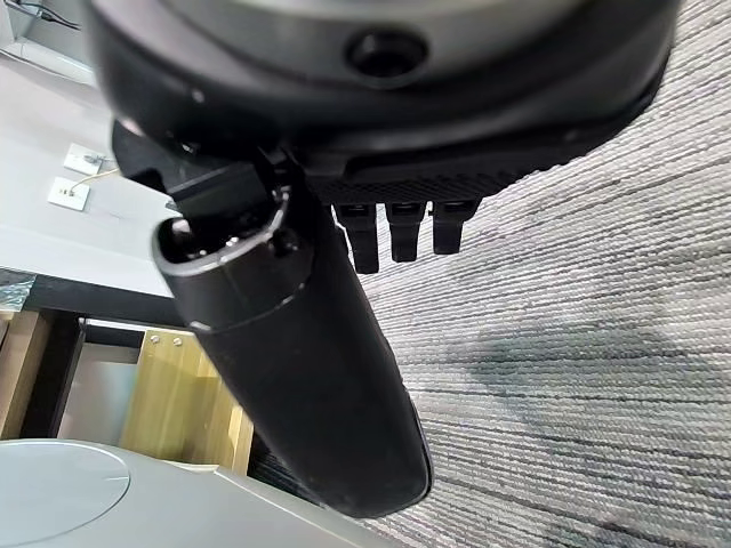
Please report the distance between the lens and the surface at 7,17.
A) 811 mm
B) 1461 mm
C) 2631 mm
A) 811 mm
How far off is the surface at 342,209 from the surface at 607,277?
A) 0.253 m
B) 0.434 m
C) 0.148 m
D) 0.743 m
C) 0.148 m
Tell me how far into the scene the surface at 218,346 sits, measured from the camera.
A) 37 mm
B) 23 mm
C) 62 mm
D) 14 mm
C) 62 mm
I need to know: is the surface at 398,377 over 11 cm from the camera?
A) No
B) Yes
A) No
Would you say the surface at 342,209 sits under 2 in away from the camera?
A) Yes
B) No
B) No
